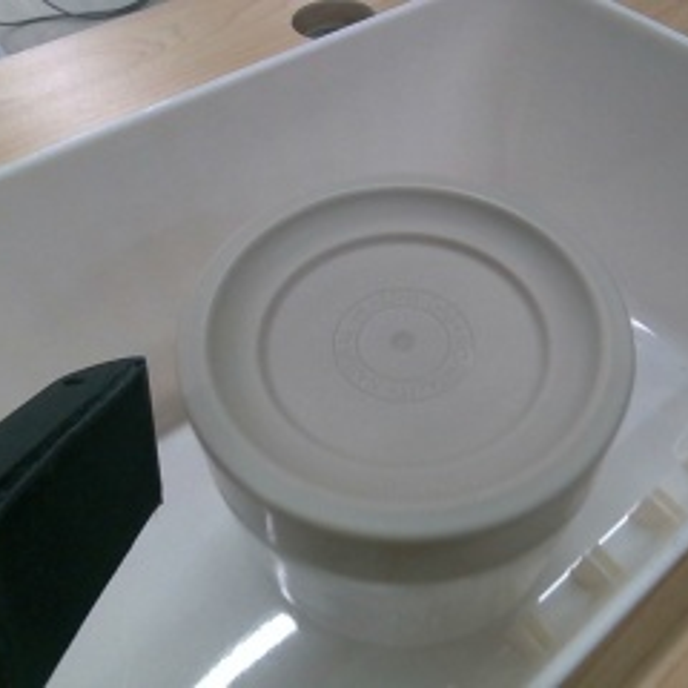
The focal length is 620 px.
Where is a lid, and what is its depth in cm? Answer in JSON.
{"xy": [408, 351], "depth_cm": 11.1}
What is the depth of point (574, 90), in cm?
19.1
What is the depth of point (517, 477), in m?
0.092
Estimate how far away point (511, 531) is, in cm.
9.1
